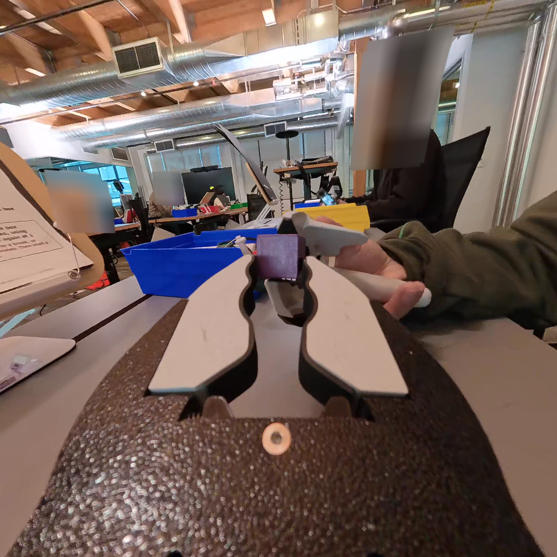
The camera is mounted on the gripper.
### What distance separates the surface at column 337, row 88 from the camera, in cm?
437.0 centimetres.

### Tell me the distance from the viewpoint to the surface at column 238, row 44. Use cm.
295.3 centimetres.

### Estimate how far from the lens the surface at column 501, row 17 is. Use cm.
253.0 centimetres.

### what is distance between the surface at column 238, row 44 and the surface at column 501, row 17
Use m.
2.955 metres.

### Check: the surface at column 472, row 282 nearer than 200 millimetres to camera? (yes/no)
No.

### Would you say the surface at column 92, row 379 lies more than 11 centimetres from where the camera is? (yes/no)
Yes.

